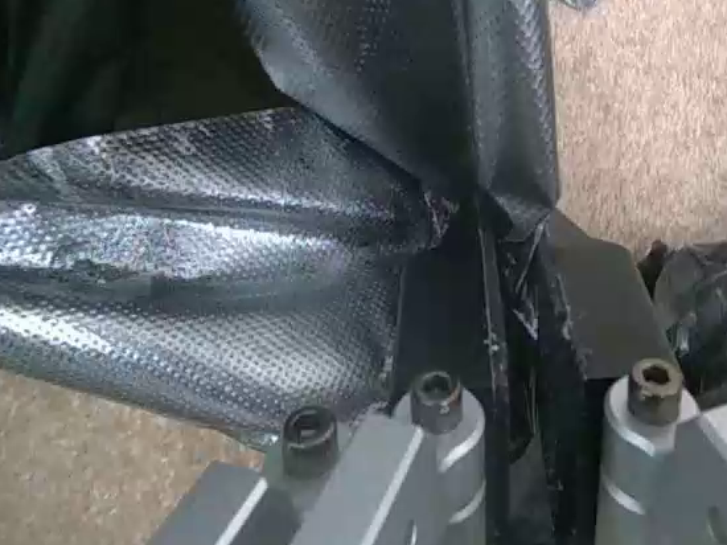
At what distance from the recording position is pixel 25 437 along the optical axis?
305mm

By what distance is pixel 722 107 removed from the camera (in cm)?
37.0

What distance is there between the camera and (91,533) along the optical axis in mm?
300

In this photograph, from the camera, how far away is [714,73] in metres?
0.37

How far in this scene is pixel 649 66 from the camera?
0.37 meters

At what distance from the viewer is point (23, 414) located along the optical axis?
307 millimetres

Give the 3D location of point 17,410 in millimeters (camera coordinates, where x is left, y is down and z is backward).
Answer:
(151, 45, -308)

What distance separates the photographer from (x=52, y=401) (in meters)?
0.31

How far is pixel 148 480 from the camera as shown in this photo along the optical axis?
1.000 ft

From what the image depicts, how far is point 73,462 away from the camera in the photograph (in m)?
0.30
